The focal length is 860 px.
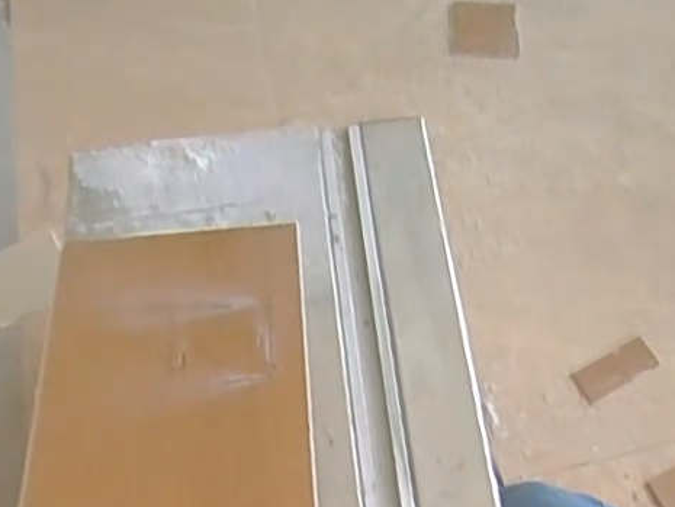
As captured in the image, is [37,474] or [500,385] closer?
[37,474]

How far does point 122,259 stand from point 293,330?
148mm

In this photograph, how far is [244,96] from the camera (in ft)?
3.531

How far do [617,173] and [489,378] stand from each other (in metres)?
0.311

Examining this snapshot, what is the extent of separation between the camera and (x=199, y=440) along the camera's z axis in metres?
0.573

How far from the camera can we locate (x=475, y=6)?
1.141 metres

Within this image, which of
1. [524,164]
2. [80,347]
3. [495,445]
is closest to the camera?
[80,347]

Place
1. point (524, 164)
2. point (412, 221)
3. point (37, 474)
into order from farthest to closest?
point (524, 164)
point (412, 221)
point (37, 474)

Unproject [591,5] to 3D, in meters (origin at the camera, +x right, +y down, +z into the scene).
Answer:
(0.346, -0.338, 1.147)

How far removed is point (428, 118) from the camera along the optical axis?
1.069m

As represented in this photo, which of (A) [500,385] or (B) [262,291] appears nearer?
(B) [262,291]

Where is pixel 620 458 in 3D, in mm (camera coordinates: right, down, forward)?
(287, 208, 856)

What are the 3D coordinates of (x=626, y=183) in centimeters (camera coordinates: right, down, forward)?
(34.7, -8.4, 101.1)

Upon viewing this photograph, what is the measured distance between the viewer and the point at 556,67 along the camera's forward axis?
3.592ft

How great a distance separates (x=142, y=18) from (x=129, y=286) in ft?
1.952

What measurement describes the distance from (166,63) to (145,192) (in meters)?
0.439

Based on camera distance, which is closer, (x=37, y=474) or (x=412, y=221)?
(x=37, y=474)

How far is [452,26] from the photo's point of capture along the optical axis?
1124 mm

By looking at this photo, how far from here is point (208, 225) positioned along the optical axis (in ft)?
2.263

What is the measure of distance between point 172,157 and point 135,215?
0.060m

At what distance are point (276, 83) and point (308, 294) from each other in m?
0.502

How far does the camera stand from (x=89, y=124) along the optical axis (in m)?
1.053

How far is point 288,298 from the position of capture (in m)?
0.636
